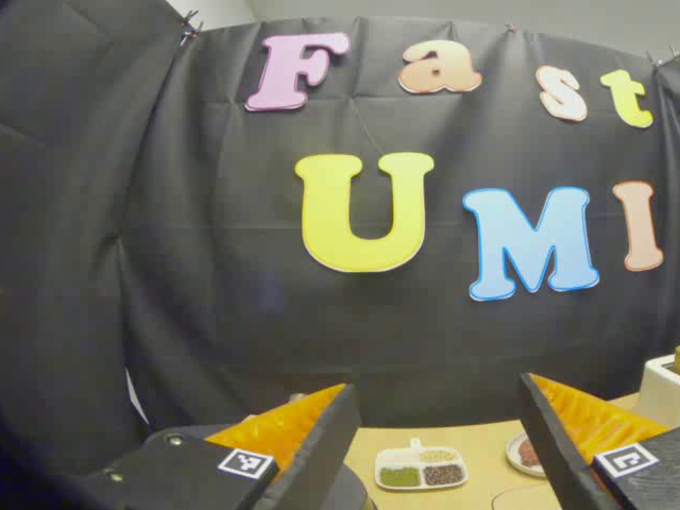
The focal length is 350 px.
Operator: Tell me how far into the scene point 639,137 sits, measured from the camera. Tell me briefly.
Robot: Depth: 733 mm.
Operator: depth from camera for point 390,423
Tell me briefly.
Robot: Looks like 795 mm.
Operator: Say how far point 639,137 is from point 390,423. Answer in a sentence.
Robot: The distance is about 1284 mm.
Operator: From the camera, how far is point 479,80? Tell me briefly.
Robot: Looks like 826 mm.
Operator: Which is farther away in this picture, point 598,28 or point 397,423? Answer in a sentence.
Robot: That would be point 598,28.
